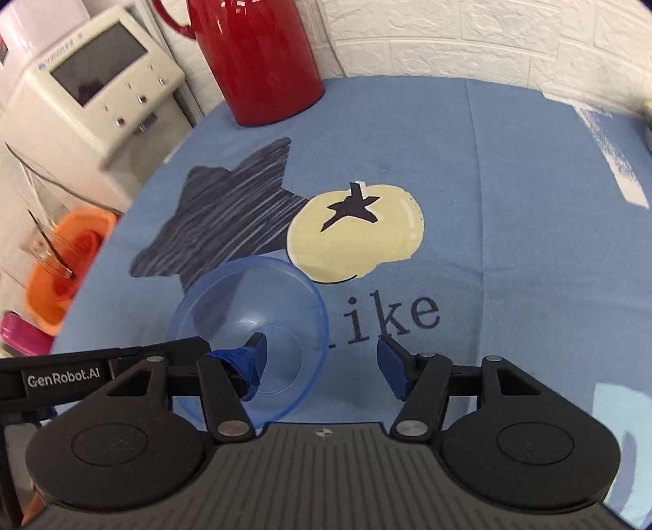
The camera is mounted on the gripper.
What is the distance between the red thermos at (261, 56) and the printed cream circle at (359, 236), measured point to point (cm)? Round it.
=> Between the red thermos at (261, 56) and the printed cream circle at (359, 236), the distance is 27 centimeters.
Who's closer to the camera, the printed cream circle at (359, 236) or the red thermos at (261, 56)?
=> Of the printed cream circle at (359, 236) and the red thermos at (261, 56), the shallower in depth is the printed cream circle.
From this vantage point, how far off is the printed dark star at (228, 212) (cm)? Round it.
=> The camera is separated from the printed dark star at (228, 212) by 29 centimeters.
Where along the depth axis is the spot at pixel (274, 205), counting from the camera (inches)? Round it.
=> The camera is separated from the spot at pixel (274, 205) by 11 inches.
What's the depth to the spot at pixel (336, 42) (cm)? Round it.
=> From where the picture was taken, the spot at pixel (336, 42) is about 36 centimeters away.
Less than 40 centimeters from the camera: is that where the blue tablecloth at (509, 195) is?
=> Yes
